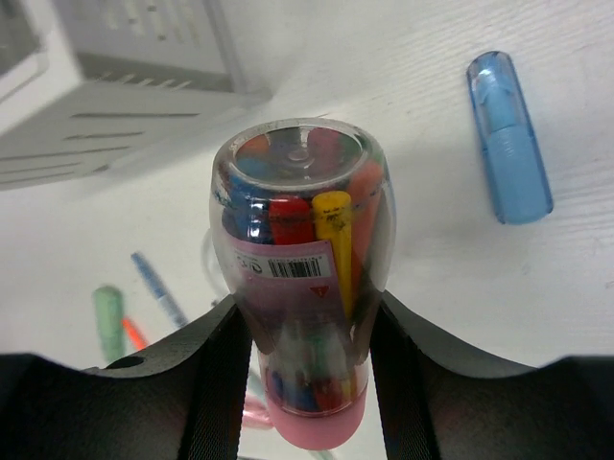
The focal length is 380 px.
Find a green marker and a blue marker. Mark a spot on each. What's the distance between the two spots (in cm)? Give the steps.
Green marker: at (107, 297), depth ~ 34.7 cm
Blue marker: at (521, 195), depth ~ 18.6 cm
Offset in the image plane ~ 30.4 cm
Depth offset = 34.7 - 18.6 = 16.1 cm
Total distance = sqrt(offset in the image plane**2 + depth offset**2) = sqrt(30.4**2 + 16.1**2) = 34.4 cm
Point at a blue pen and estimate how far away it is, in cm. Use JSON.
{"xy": [150, 277], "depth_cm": 32.8}
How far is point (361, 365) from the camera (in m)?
0.122
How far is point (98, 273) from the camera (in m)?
0.358
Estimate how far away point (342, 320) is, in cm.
10.0
